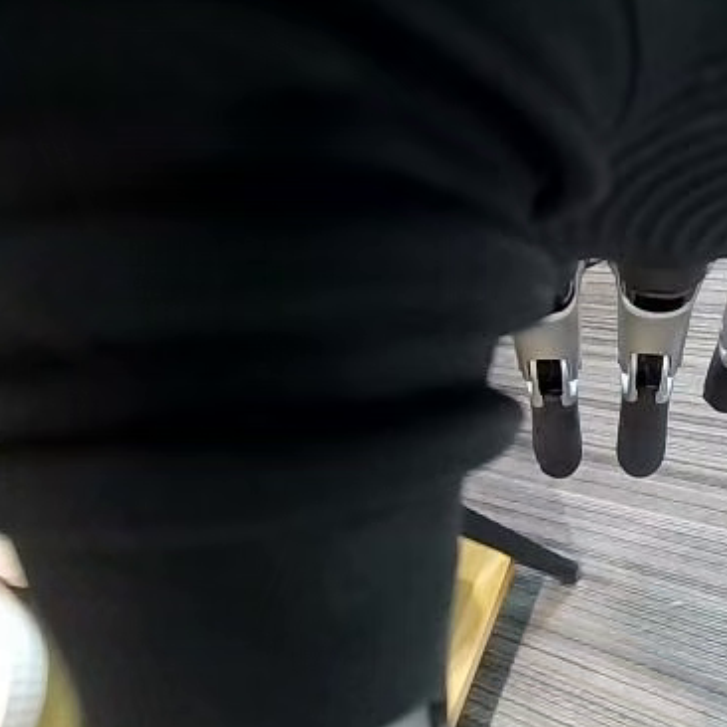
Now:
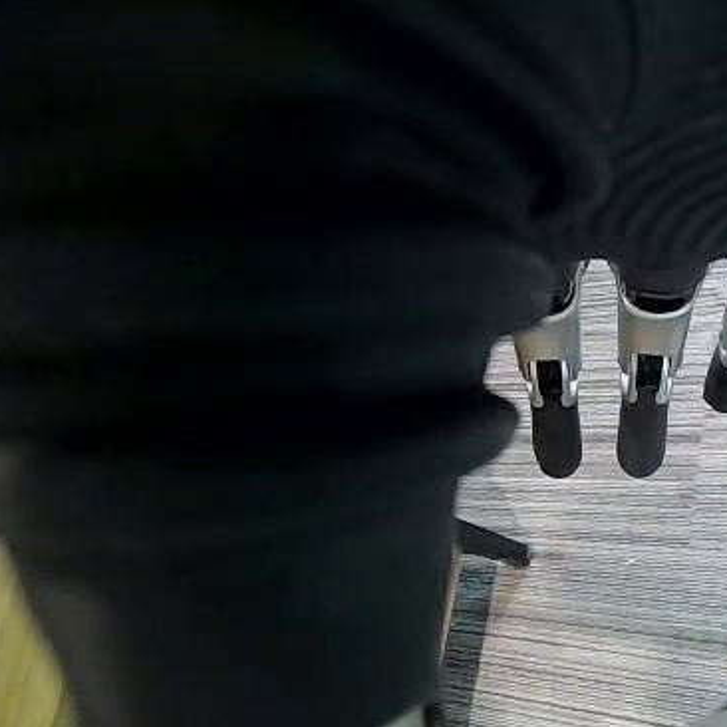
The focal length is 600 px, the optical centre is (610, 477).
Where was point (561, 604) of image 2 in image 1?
[600, 630]
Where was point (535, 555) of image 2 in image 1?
[583, 575]
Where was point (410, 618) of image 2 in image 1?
on the gripper
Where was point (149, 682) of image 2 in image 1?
on the gripper
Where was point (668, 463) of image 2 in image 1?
out of view
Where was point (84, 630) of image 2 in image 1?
on the gripper
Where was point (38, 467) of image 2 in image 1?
on the gripper
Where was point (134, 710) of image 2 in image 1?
on the gripper
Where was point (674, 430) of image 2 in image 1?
out of view
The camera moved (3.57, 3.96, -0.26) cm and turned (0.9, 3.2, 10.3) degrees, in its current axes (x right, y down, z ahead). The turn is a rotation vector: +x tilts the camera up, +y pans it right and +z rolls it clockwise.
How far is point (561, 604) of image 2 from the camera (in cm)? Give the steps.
In image 1: (600, 630)
Lens distortion: small
Without the rotation = (600, 630) rotated by (-0.9, -3.2, -10.3) degrees = (595, 643)
Shift in y = 643 - 604 = 39 px
Pixels from centre = 643 - 477 = 166 px
Depth = (focal length * move down - pixels from centre * move ahead) / shift = (600 * 3.96 - 166 * (-0.26)) / 39 = (2376 - (-43.16)) / 39 = 2419.16 / 39 = 62.0 cm
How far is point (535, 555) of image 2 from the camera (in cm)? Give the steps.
In image 1: (583, 575)
Lens distortion: small
Without the rotation = (583, 575) rotated by (-0.9, -3.2, -10.3) degrees = (568, 591)
Shift in y = 591 - 555 = 36 px
Pixels from centre = 591 - 477 = 114 px
Depth = (focal length * move down - pixels from centre * move ahead) / shift = (600 * 3.96 - 114 * (-0.26)) / 36 = (2376 - (-29.64)) / 36 = 2405.64 / 36 = 66.8 cm
